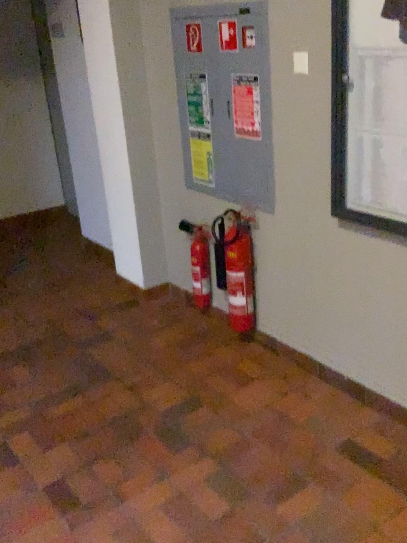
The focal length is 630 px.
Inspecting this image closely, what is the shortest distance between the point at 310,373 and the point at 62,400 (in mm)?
1227

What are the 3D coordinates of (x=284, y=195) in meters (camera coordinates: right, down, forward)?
(0.38, -0.36, 2.94)

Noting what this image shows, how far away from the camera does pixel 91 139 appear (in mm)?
4475

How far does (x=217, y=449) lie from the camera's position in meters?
2.65

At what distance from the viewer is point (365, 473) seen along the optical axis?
2.43 meters

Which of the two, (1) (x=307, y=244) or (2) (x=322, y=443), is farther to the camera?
(1) (x=307, y=244)

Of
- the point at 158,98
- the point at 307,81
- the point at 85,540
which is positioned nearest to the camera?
the point at 85,540

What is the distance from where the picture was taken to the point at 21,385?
3259 mm

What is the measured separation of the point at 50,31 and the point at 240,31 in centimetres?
233

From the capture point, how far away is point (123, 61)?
12.0ft

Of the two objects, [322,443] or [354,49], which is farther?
[322,443]

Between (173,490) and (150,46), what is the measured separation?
2408mm

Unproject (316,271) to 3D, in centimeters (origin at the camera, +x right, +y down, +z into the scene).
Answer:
(53, 0, 289)

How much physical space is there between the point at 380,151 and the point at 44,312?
8.26 feet

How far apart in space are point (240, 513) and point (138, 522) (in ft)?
1.23

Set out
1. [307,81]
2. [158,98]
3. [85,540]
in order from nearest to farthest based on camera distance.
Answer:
[85,540] < [307,81] < [158,98]

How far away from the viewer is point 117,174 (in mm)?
3921

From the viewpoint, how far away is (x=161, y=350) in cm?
346

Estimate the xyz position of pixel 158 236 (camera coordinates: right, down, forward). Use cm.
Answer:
(-28, -23, 400)

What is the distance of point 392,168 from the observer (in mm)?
2350

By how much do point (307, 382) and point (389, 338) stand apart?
57 cm

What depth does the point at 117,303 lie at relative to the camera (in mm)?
4091
